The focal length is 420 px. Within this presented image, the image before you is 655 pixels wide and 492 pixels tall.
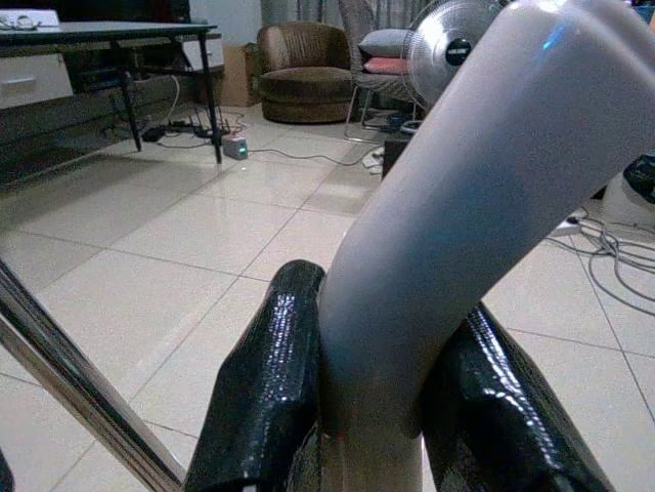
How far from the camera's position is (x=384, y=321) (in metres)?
0.061

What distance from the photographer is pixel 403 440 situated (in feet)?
0.244

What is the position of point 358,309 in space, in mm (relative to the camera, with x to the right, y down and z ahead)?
(5, 10, 63)

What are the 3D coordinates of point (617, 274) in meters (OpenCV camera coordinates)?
(0.836, 0.089, 1.177)

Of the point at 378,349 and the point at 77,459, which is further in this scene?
the point at 77,459

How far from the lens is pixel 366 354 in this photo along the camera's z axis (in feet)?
0.209

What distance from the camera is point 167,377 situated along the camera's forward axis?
0.881 meters

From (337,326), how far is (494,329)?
25 mm

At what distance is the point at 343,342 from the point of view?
0.065 metres

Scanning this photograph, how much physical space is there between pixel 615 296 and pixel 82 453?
1278 millimetres

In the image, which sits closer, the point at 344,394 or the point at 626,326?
the point at 344,394

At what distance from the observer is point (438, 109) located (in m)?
0.063

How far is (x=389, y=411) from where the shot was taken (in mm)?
69

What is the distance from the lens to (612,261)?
1.226 meters

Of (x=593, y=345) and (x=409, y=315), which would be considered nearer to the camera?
(x=409, y=315)

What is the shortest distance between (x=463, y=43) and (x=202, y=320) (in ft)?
3.846

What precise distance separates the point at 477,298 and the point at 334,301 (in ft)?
0.071

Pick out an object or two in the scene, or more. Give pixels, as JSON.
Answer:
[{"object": "white dustpan handle", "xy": [461, 196]}]
